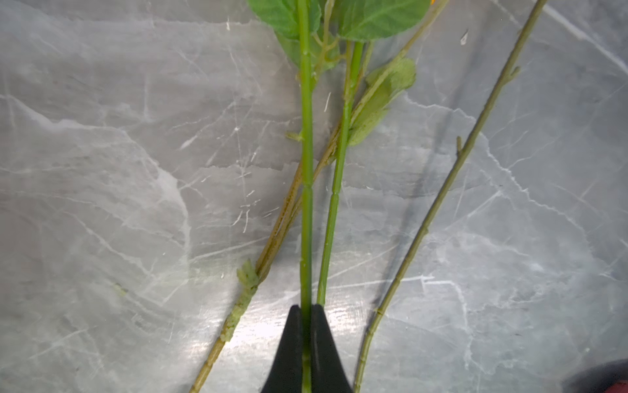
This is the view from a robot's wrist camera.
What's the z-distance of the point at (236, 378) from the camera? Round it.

The camera is 14 centimeters from the point at (236, 378).

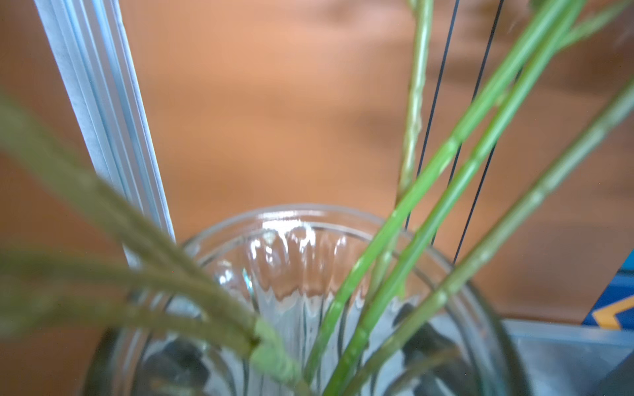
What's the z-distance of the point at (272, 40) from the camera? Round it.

The camera is 22 centimeters from the point at (272, 40).

